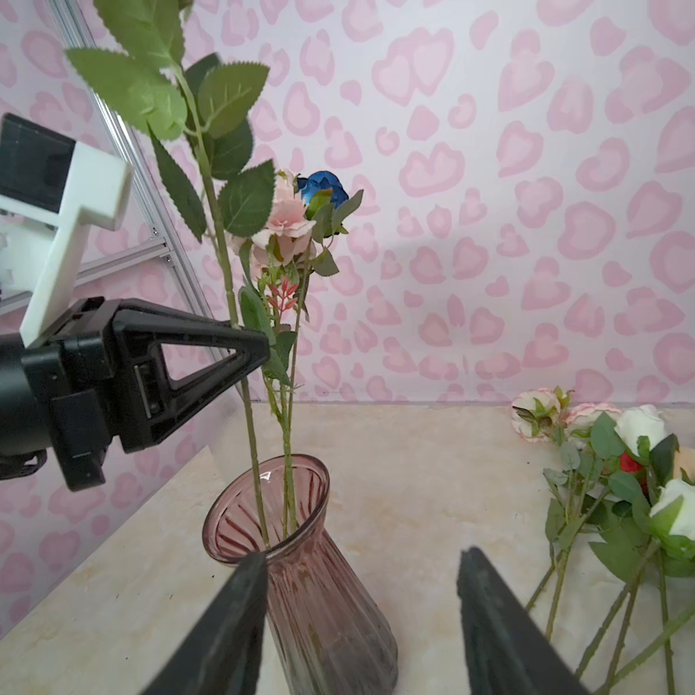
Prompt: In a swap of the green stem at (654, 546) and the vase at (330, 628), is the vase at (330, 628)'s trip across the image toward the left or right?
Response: right

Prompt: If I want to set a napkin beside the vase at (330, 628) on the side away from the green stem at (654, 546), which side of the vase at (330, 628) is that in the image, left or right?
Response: left

